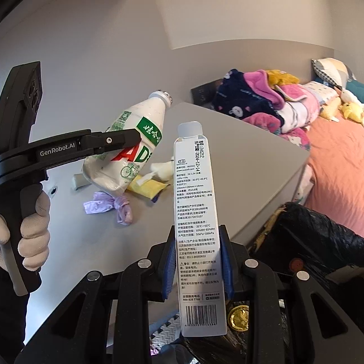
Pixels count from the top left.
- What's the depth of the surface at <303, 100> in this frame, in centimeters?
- 59.7 cm.
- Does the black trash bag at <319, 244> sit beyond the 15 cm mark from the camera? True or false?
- True.
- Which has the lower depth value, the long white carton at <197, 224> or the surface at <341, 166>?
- The long white carton at <197, 224>.
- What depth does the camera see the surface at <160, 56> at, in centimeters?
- 46.6 cm.
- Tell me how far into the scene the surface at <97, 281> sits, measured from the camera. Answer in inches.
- 2.4 in.
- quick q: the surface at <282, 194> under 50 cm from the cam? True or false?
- True.
